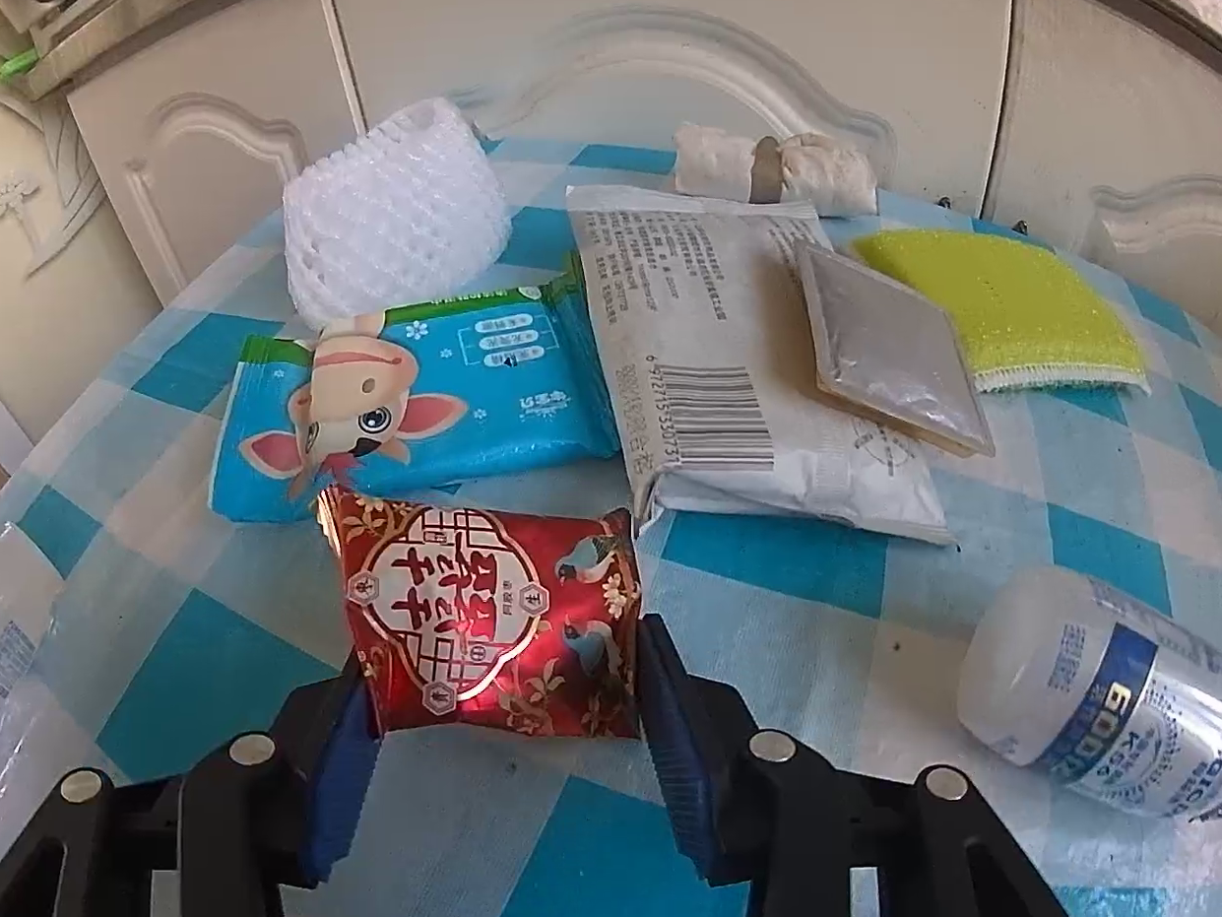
Which is the more faraway one, the yellow-green sponge or the red snack wrapper?
The yellow-green sponge.
What's the actual width across the red snack wrapper? Give it in cm.
5.6 centimeters.
Find the distance between the red snack wrapper seen at (481,617) and the yellow-green sponge seen at (1028,318). Give it in cm.
21.7 centimeters.
